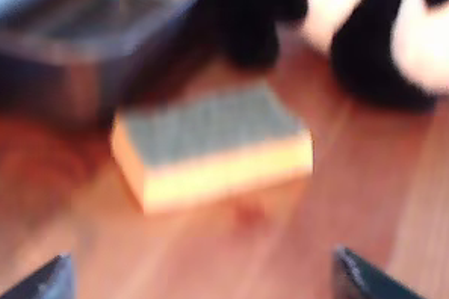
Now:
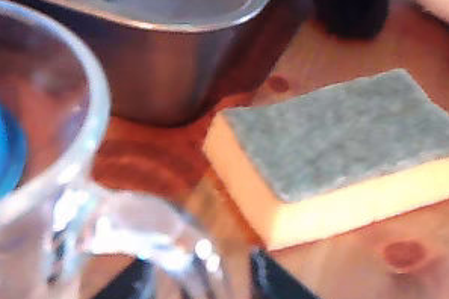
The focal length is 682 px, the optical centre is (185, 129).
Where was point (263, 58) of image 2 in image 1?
[175, 88]
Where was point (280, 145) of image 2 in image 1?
[156, 138]
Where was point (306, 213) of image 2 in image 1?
[168, 183]
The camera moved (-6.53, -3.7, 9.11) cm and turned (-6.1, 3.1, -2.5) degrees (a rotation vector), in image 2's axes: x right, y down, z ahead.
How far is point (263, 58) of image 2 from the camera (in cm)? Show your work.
In image 1: (175, 88)
Lens distortion: small
Without the rotation = (175, 88) rotated by (6.1, -3.1, 2.5) degrees = (141, 13)
Parallax in x = 141 − 263 = -122 px
Pixels from centre = 141 − 185 = -44 px
Depth = (focal length × move right − pixels from centre × move ahead) ÷ parallax = (682 × (-6.53) − (-44) × 9.11) ÷ (-122) = (-4453.46 − (-400.84)) ÷ (-122) = -4052.62 ÷ (-122) = 33.2 cm
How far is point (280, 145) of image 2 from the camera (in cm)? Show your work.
In image 1: (156, 138)
Lens distortion: small
Without the rotation = (156, 138) rotated by (6.1, -3.1, 2.5) degrees = (120, 63)
Parallax in x = 120 − 280 = -160 px
Pixels from centre = 120 − 185 = -65 px
Depth = (focal length × move right − pixels from centre × move ahead) ÷ parallax = (682 × (-6.53) − (-65) × 9.11) ÷ (-160) = (-4453.46 − (-592.15)) ÷ (-160) = -3861.31 ÷ (-160) = 24.1 cm
